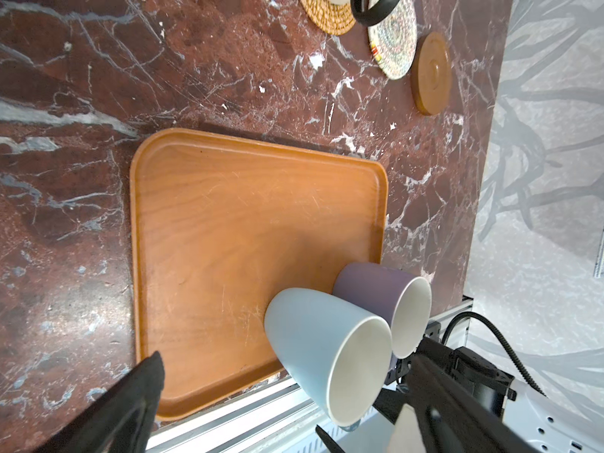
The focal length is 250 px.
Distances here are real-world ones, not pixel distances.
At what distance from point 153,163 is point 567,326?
2.728 ft

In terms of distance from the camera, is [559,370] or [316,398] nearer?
[316,398]

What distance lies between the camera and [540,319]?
0.623 metres

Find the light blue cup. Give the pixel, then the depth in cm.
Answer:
[319, 344], 20.4 cm

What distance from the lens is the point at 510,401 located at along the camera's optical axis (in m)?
0.364

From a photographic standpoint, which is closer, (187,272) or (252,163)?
(187,272)

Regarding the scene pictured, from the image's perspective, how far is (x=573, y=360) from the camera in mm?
584

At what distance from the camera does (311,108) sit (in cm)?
27.4

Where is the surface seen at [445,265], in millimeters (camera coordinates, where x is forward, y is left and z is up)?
(567, -304, -78)

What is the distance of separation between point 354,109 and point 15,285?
1.113 ft

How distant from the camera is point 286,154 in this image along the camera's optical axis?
25.5 cm

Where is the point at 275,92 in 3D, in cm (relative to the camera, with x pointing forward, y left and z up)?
(24.2, 2.7, 12.0)

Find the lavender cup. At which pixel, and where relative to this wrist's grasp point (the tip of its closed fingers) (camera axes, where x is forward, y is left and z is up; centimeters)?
[375, 286], offset (19.8, -8.8, -1.2)

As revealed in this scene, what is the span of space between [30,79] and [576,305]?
0.894 meters

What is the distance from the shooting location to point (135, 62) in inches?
6.60

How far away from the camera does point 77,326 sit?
166mm

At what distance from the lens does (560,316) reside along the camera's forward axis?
0.599m

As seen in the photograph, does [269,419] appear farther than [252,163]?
Yes

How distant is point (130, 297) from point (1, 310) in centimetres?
6.7
